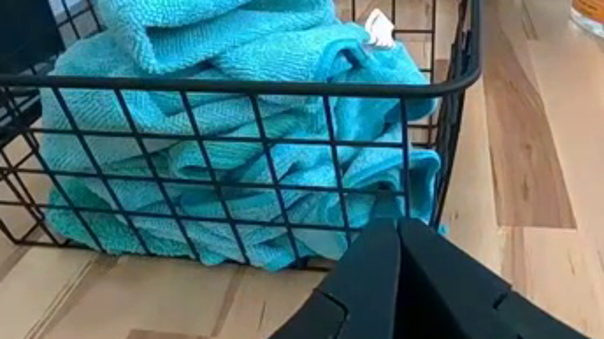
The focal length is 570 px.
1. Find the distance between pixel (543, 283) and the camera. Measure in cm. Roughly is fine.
around 28 cm
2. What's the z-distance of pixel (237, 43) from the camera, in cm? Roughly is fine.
around 25 cm
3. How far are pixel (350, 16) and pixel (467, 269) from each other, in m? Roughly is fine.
around 0.57 m
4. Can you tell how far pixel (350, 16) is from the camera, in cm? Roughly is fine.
around 61 cm
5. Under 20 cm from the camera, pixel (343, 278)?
yes
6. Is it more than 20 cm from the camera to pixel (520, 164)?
yes
